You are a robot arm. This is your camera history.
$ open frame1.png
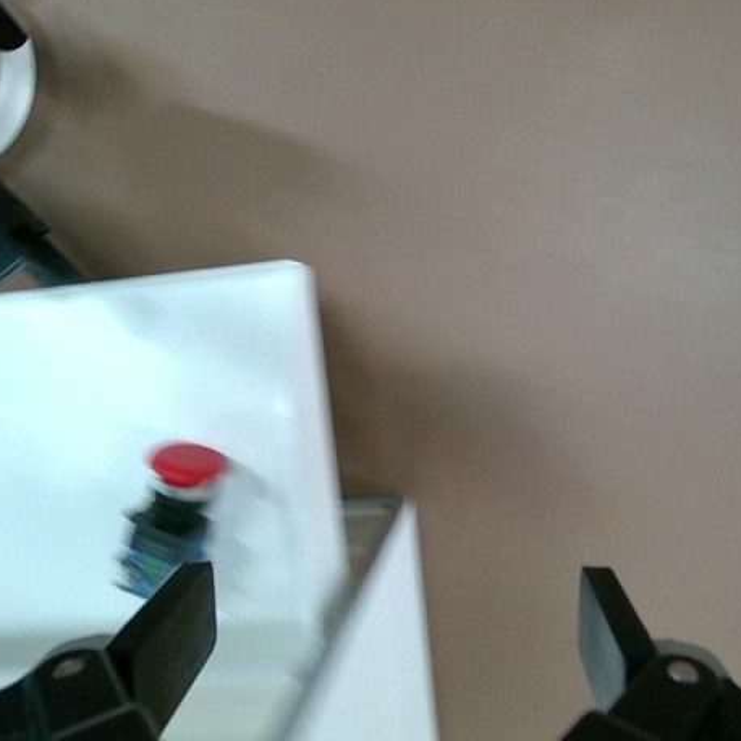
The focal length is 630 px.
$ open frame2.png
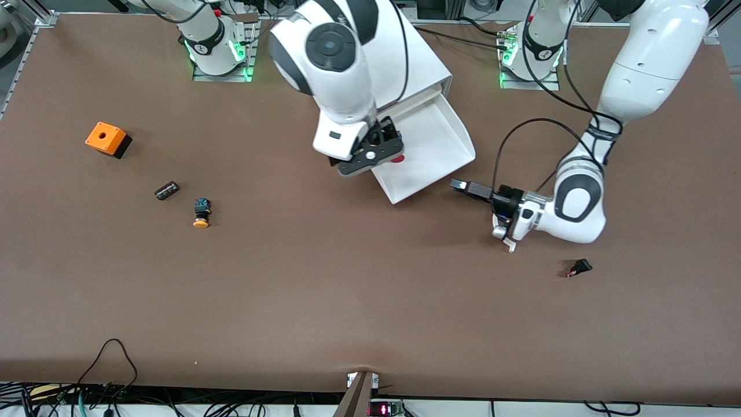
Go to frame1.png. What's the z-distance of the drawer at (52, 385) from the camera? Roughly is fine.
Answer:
35 cm
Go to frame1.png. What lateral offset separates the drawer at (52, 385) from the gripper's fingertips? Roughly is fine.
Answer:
left: 21 cm
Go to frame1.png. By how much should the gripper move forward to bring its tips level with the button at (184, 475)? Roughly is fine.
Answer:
15 cm
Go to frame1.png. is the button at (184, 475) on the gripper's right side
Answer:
nope
